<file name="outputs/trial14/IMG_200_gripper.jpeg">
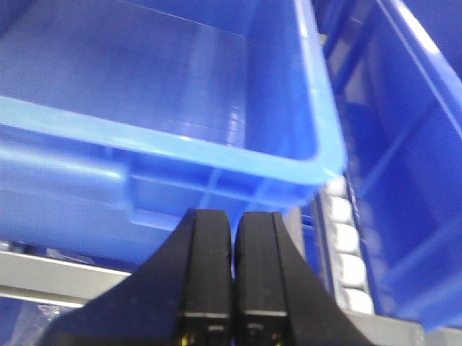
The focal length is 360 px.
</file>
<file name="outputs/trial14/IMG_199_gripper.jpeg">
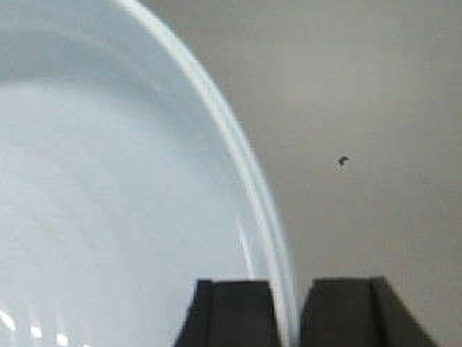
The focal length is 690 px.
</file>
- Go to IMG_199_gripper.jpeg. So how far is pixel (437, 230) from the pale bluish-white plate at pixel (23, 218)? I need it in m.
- Approx. 1.195 metres.
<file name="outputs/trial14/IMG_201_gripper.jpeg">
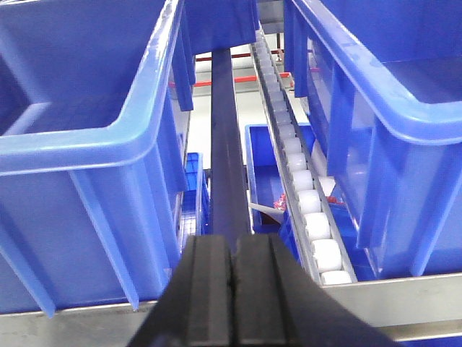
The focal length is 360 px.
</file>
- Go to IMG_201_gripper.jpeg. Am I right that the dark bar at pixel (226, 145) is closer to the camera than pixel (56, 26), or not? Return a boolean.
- True
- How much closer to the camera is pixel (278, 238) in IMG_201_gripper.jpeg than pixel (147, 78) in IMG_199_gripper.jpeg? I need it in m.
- 0.035 metres.
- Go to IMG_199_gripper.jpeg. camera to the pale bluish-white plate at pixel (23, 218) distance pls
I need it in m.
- Approx. 0.166 metres.
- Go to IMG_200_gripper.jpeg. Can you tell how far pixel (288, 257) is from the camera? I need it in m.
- Approx. 0.095 metres.
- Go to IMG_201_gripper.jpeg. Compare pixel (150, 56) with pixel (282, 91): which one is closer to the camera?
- Pixel (150, 56).
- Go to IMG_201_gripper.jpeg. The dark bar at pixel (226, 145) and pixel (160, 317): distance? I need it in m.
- Approx. 0.398 metres.
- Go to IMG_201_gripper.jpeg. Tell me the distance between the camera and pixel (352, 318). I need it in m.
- Approx. 0.070 metres.
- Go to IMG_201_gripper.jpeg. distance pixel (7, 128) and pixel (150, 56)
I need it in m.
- Approx. 0.422 metres.
